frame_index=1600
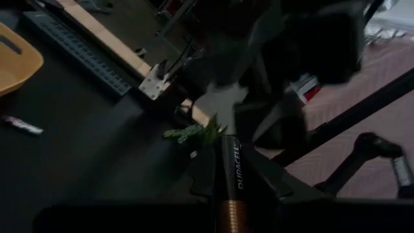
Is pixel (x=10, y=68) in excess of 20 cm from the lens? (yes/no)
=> Yes
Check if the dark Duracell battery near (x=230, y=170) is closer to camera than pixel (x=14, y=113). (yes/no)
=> Yes
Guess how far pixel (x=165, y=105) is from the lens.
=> 53.6 cm
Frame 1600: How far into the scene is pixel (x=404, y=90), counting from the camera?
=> 48.7 cm
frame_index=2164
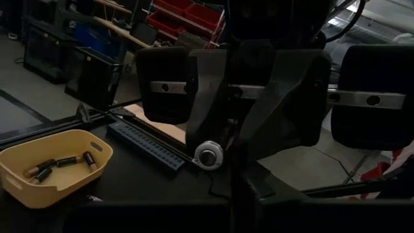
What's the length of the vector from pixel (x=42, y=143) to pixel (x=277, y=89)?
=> 42.7 cm
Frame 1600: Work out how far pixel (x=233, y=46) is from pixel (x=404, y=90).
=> 55.9 cm
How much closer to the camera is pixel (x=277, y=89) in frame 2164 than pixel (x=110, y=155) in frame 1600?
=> 24.8 cm
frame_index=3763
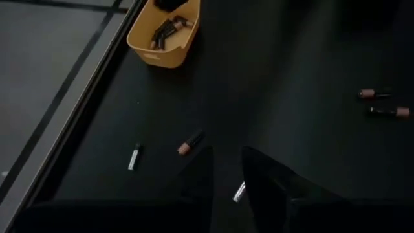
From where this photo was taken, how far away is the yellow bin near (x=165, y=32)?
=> 43.6 cm
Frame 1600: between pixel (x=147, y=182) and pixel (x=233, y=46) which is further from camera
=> Pixel (x=147, y=182)
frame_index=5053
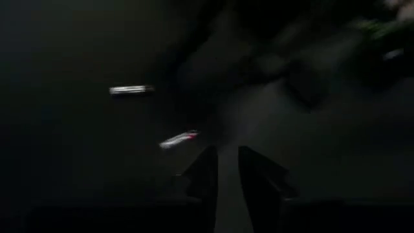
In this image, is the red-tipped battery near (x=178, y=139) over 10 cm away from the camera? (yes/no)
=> Yes
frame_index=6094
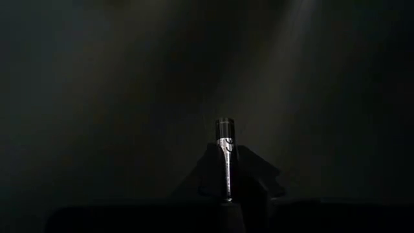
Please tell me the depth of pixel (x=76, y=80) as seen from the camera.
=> 17.5 cm
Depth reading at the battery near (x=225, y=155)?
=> 9.6 cm
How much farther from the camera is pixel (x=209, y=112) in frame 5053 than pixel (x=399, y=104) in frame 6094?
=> 8.9 cm
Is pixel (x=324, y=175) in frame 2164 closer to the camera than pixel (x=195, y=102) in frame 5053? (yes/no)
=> No
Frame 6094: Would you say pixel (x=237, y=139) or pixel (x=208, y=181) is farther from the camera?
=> Pixel (x=237, y=139)
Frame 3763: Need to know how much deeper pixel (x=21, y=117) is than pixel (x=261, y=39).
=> 106.8 cm
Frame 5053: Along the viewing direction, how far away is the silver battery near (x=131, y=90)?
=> 23.9 cm
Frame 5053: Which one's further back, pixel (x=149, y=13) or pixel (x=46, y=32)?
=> Pixel (x=149, y=13)
